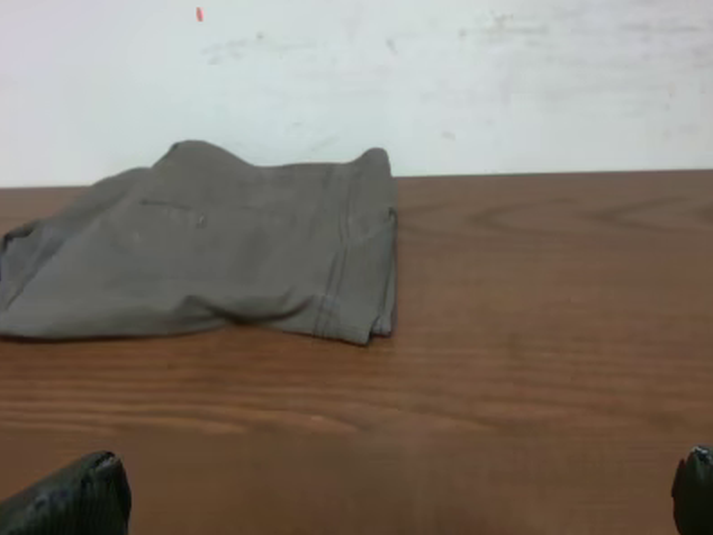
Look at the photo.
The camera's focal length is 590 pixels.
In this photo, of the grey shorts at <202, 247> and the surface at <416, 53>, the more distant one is the surface at <416, 53>.
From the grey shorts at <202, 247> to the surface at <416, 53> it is 26.0 cm.
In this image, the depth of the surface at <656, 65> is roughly 51.9 cm.
